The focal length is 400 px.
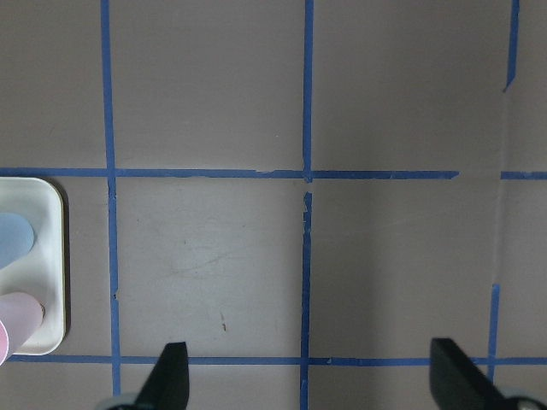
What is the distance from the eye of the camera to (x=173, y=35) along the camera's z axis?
0.470m

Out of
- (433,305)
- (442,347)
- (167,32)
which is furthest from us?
(433,305)

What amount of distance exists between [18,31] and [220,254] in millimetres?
359

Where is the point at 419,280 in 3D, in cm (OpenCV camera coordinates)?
(18.0, 9.3, 49.8)

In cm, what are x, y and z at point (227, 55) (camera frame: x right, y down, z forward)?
(-5.7, -18.0, 47.2)

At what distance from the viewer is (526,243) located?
0.495 meters

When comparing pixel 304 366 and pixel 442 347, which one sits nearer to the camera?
pixel 442 347

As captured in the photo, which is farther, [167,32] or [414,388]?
[414,388]

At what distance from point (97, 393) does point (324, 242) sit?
35.1 cm

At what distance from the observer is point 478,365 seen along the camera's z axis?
1.670 ft

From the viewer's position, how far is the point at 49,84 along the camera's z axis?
474 mm

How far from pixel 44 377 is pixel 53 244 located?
17.5 cm

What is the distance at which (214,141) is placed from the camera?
48.1 cm

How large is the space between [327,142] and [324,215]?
0.090 m

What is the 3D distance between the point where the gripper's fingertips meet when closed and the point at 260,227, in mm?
334

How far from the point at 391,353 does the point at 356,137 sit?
0.278 metres

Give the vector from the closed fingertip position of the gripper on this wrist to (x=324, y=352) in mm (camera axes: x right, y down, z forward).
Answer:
(49, 129, 346)

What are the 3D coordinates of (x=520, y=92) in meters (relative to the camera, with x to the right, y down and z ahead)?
(0.295, -0.138, 0.478)

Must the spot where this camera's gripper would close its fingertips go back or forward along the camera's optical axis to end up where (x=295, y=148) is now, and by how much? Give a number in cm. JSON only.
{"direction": "forward", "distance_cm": 32.2}

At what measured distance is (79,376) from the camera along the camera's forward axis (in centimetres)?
50.8

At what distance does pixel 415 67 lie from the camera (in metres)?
0.474

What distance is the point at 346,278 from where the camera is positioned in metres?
0.498

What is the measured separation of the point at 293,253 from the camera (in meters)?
0.495

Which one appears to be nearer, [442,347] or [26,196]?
[442,347]

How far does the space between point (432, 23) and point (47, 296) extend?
577mm

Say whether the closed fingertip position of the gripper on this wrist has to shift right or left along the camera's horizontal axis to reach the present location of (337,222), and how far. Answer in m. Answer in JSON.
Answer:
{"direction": "right", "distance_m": 0.063}

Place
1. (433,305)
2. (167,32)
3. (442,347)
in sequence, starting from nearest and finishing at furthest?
1. (442,347)
2. (167,32)
3. (433,305)
